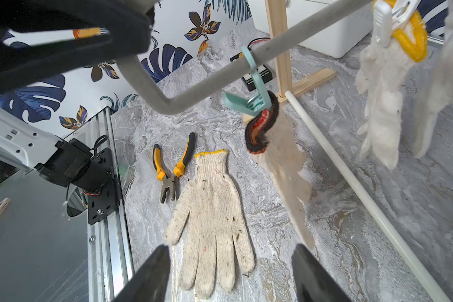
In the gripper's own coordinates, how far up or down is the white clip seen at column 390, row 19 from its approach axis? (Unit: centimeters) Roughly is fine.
10 cm up
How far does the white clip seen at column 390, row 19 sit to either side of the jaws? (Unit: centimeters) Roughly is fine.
16 cm to the right
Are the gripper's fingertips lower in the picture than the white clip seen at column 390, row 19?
yes
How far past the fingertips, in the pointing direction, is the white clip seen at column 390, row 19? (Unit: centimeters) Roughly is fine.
18 cm
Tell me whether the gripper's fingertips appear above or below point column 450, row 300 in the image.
above
